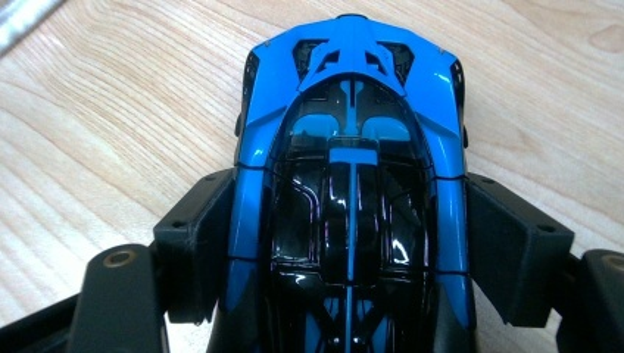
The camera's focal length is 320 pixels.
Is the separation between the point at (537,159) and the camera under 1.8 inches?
No
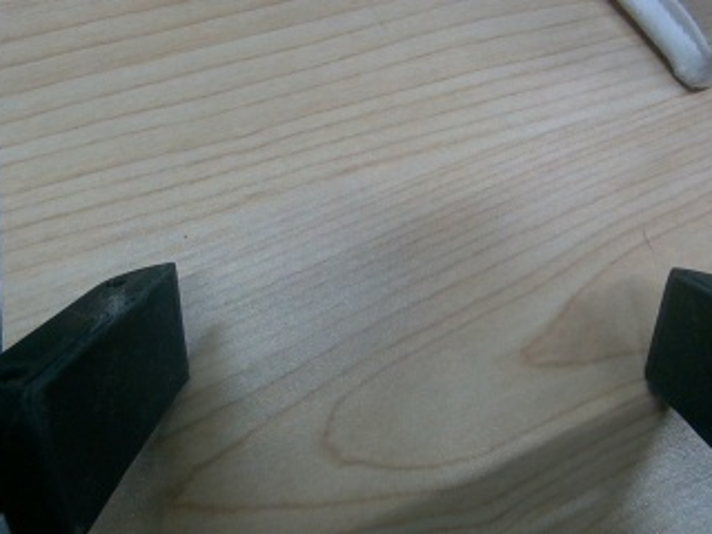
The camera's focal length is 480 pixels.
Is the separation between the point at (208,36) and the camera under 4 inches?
No
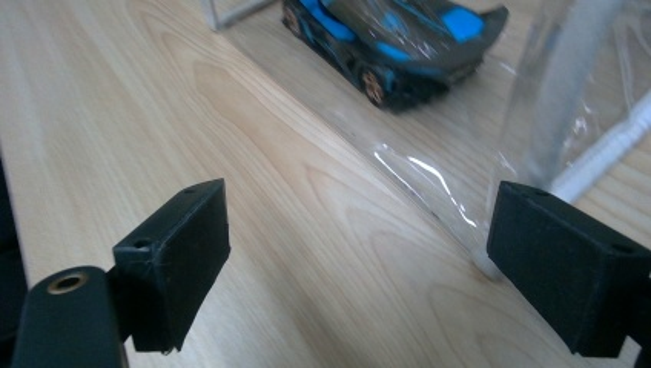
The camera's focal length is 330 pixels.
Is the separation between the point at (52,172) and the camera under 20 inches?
Yes
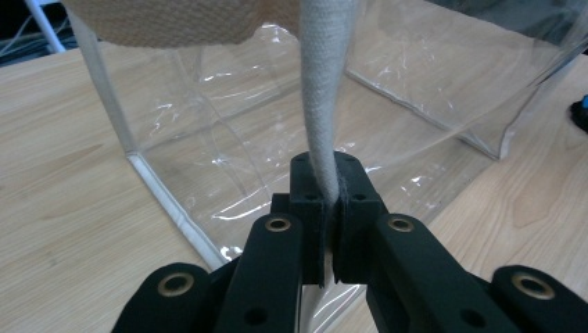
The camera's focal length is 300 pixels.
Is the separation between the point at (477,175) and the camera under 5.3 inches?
No
